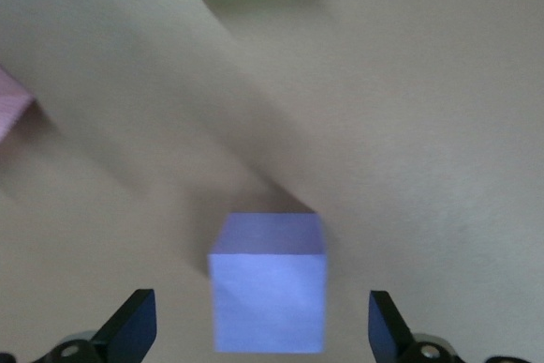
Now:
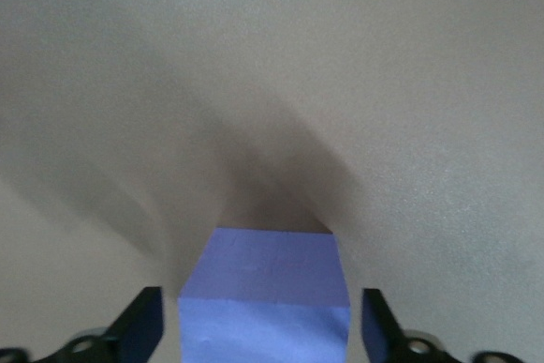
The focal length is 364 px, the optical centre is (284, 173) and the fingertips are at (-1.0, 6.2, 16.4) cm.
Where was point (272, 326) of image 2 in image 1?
[274, 270]
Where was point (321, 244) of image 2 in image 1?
[308, 220]
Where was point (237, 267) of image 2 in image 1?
[247, 236]
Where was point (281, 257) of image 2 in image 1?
[278, 229]
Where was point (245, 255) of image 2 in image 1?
[252, 228]
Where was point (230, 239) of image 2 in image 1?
[240, 220]
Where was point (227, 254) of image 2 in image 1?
[239, 228]
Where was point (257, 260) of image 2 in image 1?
[261, 231]
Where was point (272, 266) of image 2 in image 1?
[272, 234]
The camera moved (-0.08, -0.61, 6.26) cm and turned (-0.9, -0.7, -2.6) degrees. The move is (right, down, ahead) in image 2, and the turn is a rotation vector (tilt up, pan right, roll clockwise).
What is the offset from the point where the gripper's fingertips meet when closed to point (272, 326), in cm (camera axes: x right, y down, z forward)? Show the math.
Same point in image 1: (274, 270)
Lens distortion: small
Without the rotation = (274, 270) rotated by (0.9, 0.7, 2.6) degrees = (274, 263)
Disparity in y = 263 − 326 = -63 px
Pixels from centre = 263 − 173 = 90 px
Depth = (focal length × move down − pixels from centre × move ahead) ÷ disparity = (364 × (-0.61) − 90 × 6.26) ÷ (-63) = (-222.04 − 563.4) ÷ (-63) = -785.44 ÷ (-63) = 12.5 cm
Right of the camera = (x − centre x) × depth ÷ focal length = (272 − 284) × 12.5 ÷ 364 = -0.4 cm
Down from the camera = (y − centre y) × depth ÷ focal length = (326 − 173) × 12.5 ÷ 364 = 5.3 cm
From the fingertips = (right, down, depth) − fingertips = (-0.4, 5.3, 12.5) − (-1.0, 6.2, 16.4) = (0.6, -0.9, -3.9) cm
Would the fingertips close on that exact spot? maybe
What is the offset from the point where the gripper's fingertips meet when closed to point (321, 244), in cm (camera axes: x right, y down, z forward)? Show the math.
Same point in image 1: (308, 220)
Lens distortion: small
Without the rotation = (308, 220) rotated by (0.9, 0.7, 2.6) degrees = (310, 215)
Disparity in y = 215 − 244 = -29 px
Pixels from centre = 215 − 173 = 42 px
Depth = (focal length × move down − pixels from centre × move ahead) ÷ disparity = (364 × (-0.61) − 42 × 6.26) ÷ (-29) = (-222.04 − 262.92) ÷ (-29) = -484.96 ÷ (-29) = 16.7 cm
Right of the camera = (x − centre x) × depth ÷ focal length = (321 − 284) × 16.7 ÷ 364 = 1.7 cm
Down from the camera = (y − centre y) × depth ÷ focal length = (244 − 173) × 16.7 ÷ 364 = 3.3 cm
From the fingertips = (right, down, depth) − fingertips = (1.7, 3.3, 16.7) − (-1.0, 6.2, 16.4) = (2.7, -2.9, 0.3) cm
Would the fingertips close on that exact spot? no
